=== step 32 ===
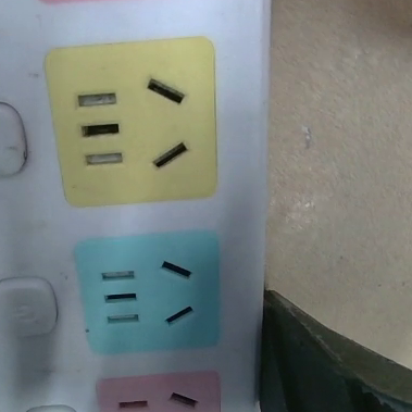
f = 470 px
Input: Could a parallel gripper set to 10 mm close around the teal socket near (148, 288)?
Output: No.
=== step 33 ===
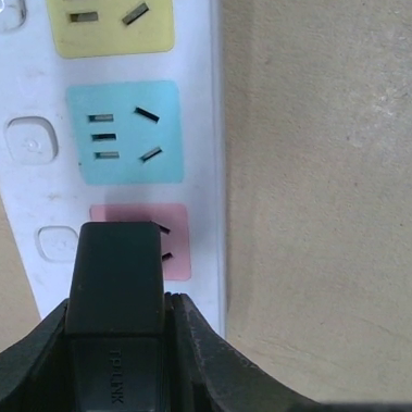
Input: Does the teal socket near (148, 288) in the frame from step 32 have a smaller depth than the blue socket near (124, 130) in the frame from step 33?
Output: Yes.
